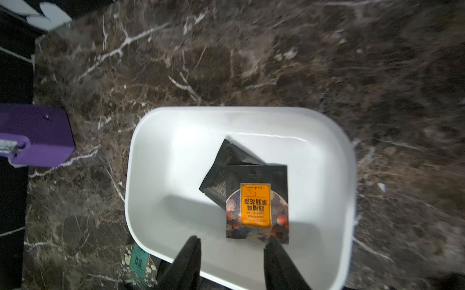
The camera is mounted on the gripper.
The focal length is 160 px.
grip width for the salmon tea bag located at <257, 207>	76mm
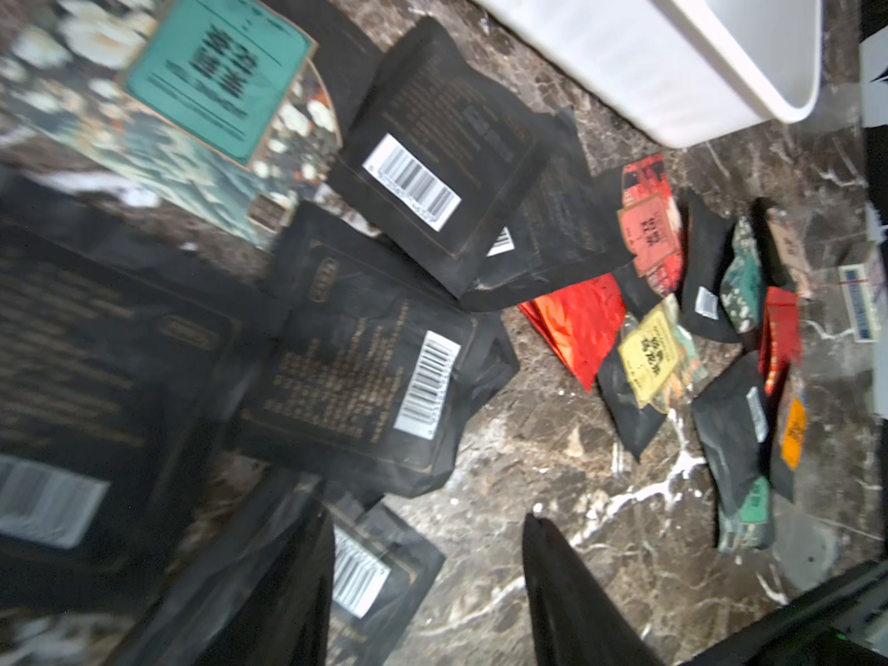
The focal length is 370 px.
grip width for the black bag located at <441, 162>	70mm
